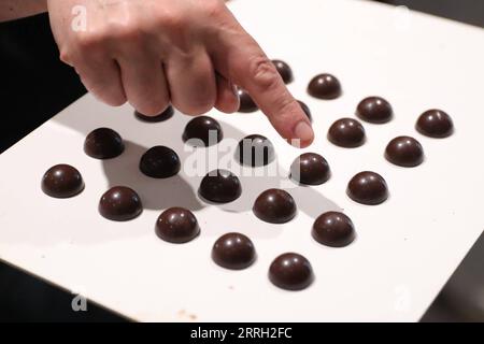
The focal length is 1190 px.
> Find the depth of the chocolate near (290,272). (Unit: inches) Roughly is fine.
30 inches
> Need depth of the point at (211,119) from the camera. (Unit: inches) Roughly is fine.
36 inches
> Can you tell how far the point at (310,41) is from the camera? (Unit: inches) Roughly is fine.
41 inches
